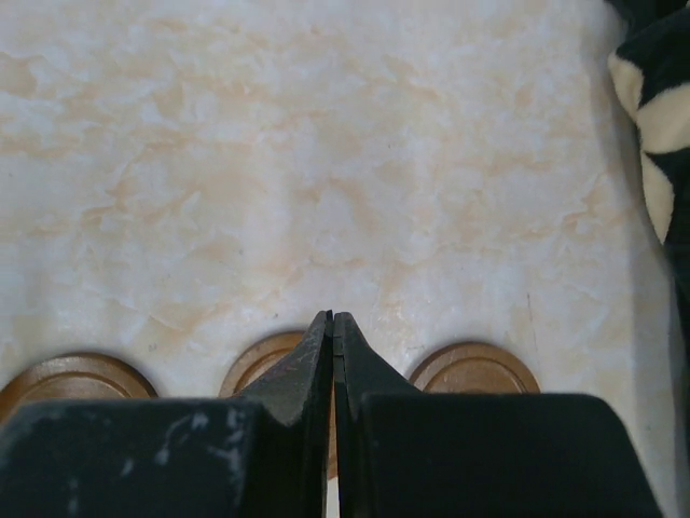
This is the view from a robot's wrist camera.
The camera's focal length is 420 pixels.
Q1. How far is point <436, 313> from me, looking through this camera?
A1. 31.5 cm

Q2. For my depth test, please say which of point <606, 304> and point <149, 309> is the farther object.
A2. Point <606, 304>

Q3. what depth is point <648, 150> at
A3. 29.6 cm

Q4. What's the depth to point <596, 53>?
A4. 32.9 cm

